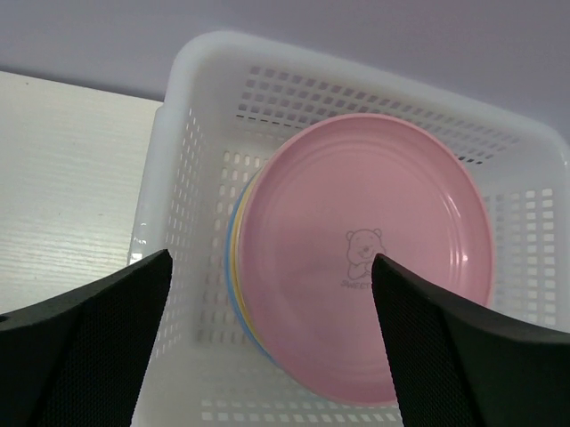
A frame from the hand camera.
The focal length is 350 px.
What's the 3D distance the plastic bin at (183, 133) to the pink-topped plates at (356, 249)?
5.7 inches
Work out whether the spot at (191, 350) or the plastic bin at (183, 133) is the more distant one.
the spot at (191, 350)
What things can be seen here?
White plastic bin, stacked round plates, dark gripper fingers, pale tabletop
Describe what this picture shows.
Two dark gripper fingers reach over a white perforated plastic bin holding a stack of round plates, the top one pink with a bear design.
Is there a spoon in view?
No, there is no spoon in view.
